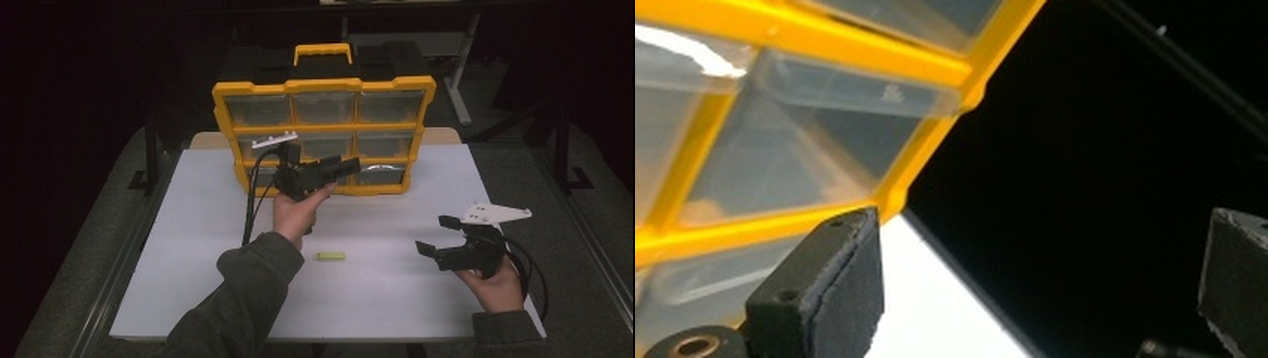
Along the viewing direction, how far away is the case located at (742, 84)? Answer in millimeters.
160
Along the viewing direction, how far away is the point at (987, 146)? Answer in millimeters.
1496
Along the viewing direction, how far away is the point at (1084, 149)? Answer in millimeters.
1353
Along the viewing direction, how far away is the point at (839, 16)? Answer in millimeters.
181
Along the viewing direction, how far away is the point at (876, 174)? Answer in millimeters.
279
Along the viewing direction, how far away is the point at (730, 93)? Answer in millimeters.
156
Given the point at (1167, 331) and the point at (897, 100), return the one closer to the camera.
point at (897, 100)
